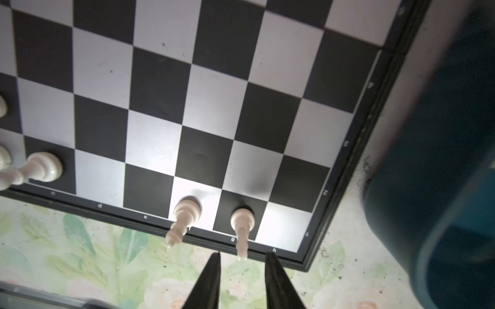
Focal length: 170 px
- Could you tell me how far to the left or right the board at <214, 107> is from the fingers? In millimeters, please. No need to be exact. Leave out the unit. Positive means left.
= 17
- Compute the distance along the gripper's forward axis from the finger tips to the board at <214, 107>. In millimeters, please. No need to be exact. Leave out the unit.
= 55
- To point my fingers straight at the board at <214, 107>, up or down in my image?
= up
